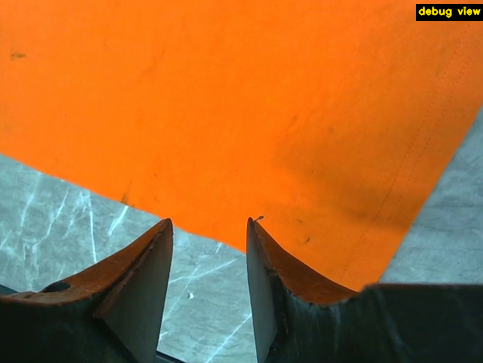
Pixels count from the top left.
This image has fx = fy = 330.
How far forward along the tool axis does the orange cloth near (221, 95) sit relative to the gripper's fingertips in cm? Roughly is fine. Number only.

9

